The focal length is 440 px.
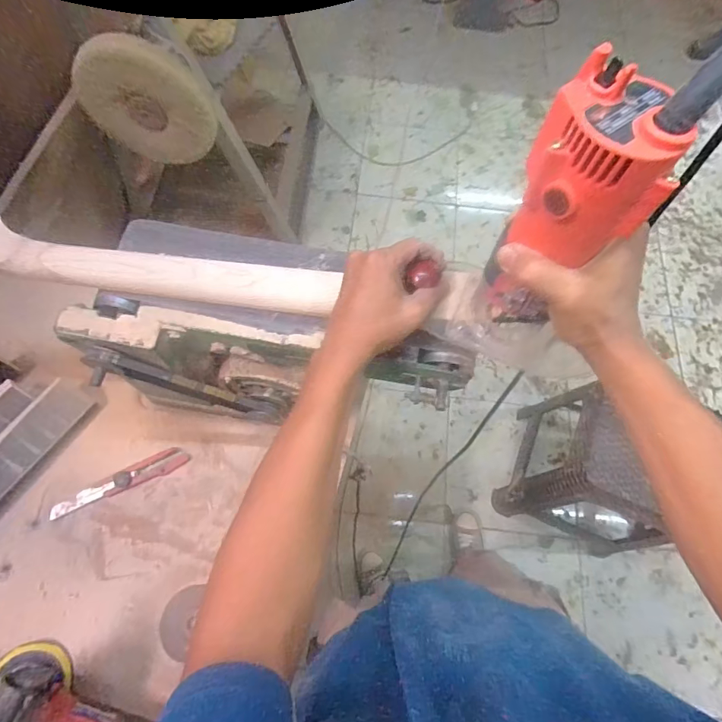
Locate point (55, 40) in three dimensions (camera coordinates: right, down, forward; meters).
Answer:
(-0.655, -0.686, 0.936)

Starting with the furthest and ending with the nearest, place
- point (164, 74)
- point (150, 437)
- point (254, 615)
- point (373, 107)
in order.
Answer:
1. point (373, 107)
2. point (164, 74)
3. point (150, 437)
4. point (254, 615)

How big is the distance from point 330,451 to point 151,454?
0.44 meters

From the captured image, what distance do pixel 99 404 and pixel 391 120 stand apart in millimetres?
1650

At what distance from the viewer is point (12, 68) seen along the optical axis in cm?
89.2

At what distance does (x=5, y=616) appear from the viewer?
0.58 metres

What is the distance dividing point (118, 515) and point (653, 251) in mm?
1879

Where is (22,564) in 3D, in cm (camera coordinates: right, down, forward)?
(-46.2, 27.7, 59.7)

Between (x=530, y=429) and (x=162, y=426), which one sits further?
(x=530, y=429)

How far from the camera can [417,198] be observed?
5.660 ft

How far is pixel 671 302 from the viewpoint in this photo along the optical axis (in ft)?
5.11

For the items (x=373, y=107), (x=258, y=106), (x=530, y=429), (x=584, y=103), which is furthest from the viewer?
(x=373, y=107)

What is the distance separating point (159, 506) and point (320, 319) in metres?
0.40

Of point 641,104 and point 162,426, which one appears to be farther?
point 162,426

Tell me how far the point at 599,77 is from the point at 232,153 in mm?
1122

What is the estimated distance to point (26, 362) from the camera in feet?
2.23

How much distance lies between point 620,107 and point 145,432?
27.30 inches

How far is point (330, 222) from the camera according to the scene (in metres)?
1.66

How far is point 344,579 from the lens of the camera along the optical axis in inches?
48.59

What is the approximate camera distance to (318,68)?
1.88 metres

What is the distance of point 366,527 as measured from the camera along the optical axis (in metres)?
1.27

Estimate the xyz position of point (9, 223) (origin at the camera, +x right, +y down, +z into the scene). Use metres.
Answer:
(-0.721, -0.283, 0.897)

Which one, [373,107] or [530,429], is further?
[373,107]
